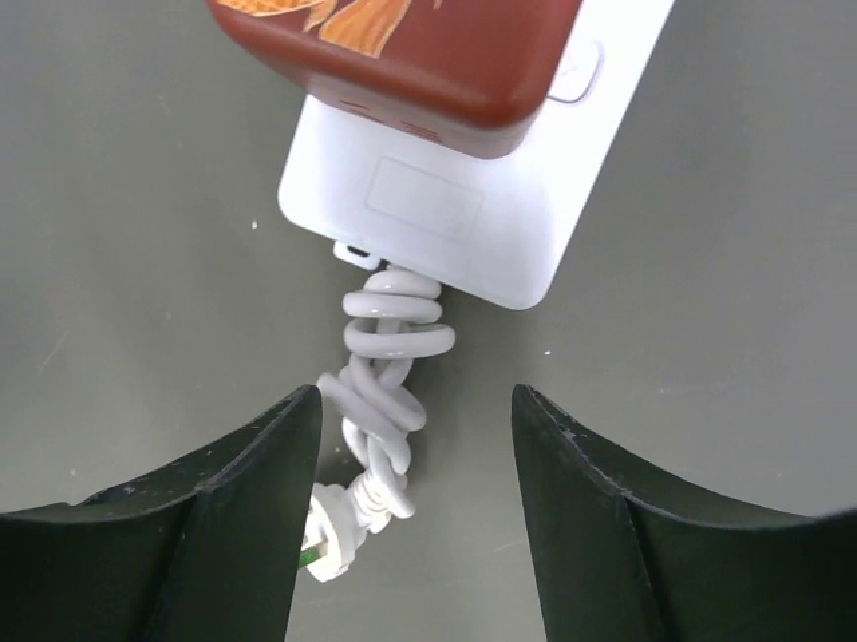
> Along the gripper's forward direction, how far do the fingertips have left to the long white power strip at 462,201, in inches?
1.3 inches forward.
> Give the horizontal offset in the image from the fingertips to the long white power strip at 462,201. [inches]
0.5 inches to the right, approximately.
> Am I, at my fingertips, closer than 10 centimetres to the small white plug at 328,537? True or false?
True
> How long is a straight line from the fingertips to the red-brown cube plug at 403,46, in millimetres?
About 94 millimetres from the red-brown cube plug at 403,46.
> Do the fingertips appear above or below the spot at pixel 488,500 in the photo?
The fingertips appear above the spot at pixel 488,500 in the photo.
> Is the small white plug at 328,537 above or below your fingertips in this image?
The small white plug at 328,537 appears below the fingertips in the image.
